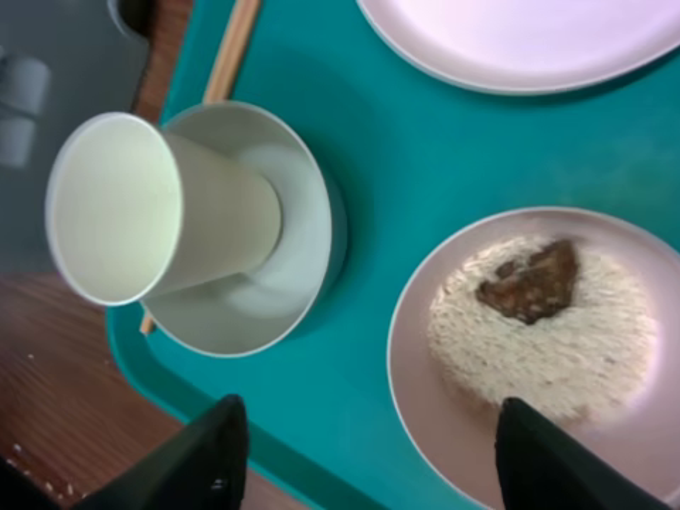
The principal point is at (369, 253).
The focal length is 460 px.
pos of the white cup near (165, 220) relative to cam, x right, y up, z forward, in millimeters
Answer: (-78, 12, 174)
